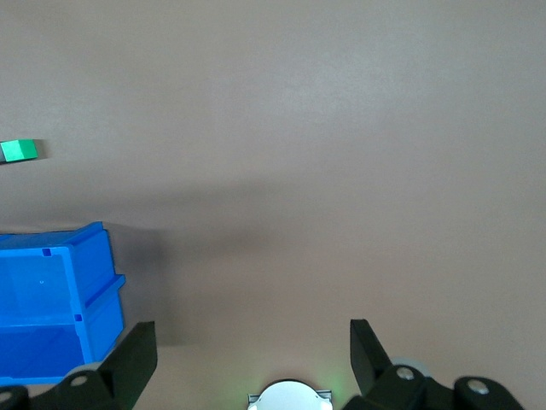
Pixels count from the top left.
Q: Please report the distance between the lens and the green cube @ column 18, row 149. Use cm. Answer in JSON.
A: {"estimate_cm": 59.1}
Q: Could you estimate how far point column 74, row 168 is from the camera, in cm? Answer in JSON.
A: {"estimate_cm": 63.6}
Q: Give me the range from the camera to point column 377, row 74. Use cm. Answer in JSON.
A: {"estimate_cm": 57.6}
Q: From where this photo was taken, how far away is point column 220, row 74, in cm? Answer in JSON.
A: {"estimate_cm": 58.6}
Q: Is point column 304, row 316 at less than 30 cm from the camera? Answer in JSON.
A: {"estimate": false}
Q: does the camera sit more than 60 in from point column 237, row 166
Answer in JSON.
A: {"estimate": false}
